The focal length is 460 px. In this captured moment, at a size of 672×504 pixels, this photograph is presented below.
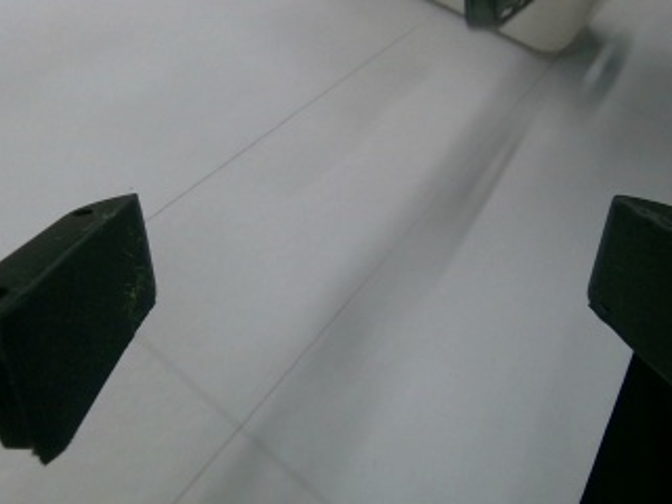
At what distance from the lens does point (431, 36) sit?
0.317m

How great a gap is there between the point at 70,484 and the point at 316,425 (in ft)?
0.261

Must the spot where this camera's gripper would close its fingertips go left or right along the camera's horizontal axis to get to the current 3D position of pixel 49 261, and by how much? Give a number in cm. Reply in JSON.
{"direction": "left", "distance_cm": 4.7}

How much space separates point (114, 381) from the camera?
0.163 m

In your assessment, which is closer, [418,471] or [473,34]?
[418,471]

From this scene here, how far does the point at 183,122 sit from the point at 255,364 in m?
0.140

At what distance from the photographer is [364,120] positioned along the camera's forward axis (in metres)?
0.258

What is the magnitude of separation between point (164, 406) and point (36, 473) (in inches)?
1.63

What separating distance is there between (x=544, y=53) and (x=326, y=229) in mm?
230

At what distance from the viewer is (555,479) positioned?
15.9 cm

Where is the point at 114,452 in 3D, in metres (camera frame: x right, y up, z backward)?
(-0.073, -0.066, -0.150)

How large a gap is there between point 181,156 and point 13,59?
12.2 centimetres

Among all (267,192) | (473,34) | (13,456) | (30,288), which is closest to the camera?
(30,288)

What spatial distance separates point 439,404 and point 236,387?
0.250 ft

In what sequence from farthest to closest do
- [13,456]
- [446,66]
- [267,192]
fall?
[446,66] → [267,192] → [13,456]

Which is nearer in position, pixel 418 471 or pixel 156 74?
pixel 418 471

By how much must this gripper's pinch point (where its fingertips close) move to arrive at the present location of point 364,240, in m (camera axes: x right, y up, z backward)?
(0.007, 0.001, -0.102)

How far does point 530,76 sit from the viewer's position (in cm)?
30.2

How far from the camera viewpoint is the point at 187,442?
0.154 m

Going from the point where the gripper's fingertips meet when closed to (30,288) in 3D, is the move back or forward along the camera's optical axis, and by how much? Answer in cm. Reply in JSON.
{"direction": "back", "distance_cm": 4.9}

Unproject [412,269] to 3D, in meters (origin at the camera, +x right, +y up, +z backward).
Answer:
(0.034, -0.008, -0.204)

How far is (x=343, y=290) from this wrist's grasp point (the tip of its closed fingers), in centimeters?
8.9

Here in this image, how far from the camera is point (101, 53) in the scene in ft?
0.876

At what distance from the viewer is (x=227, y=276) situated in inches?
7.56

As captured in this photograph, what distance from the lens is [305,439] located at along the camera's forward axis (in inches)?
6.25

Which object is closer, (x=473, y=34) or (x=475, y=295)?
(x=475, y=295)

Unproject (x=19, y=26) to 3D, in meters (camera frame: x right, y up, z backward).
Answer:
(-0.189, 0.135, -0.273)
